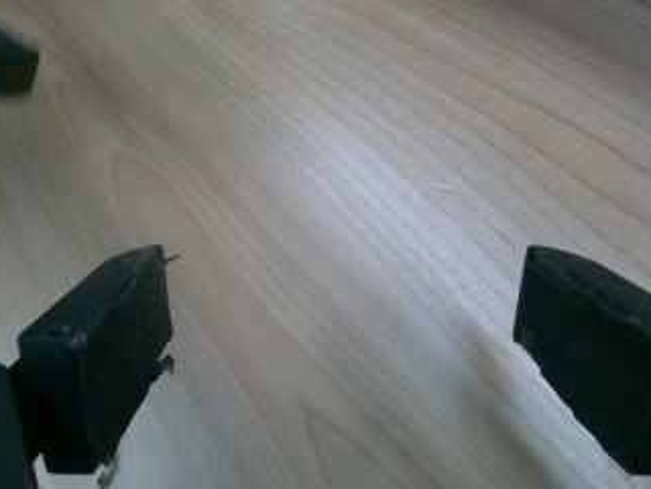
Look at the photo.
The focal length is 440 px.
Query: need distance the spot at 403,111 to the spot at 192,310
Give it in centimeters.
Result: approximately 10.4 cm
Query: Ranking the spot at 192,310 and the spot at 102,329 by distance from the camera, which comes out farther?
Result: the spot at 192,310
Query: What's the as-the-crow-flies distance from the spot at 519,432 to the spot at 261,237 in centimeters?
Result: approximately 9.7 cm
